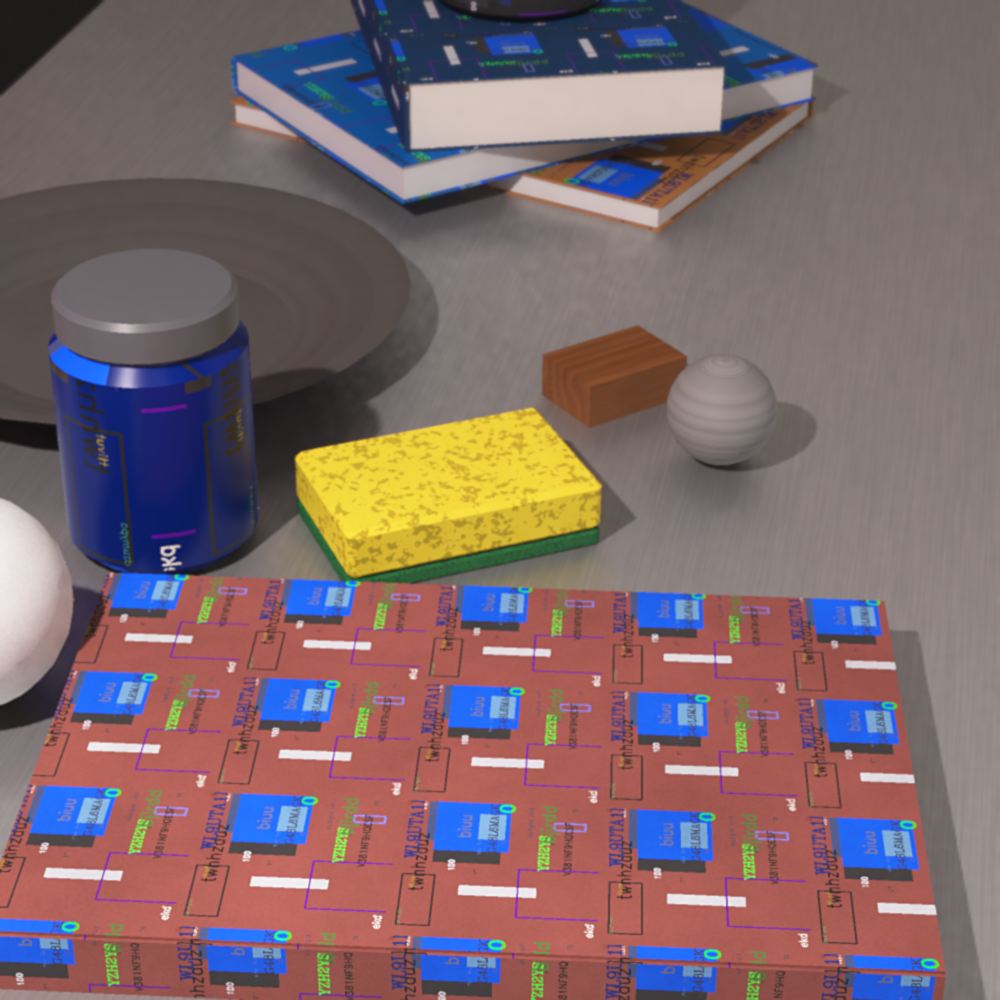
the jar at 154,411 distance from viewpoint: 0.717 m
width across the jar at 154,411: 0.064 m
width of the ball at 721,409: 0.039 m
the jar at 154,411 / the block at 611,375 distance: 0.198 m
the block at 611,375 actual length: 0.054 m
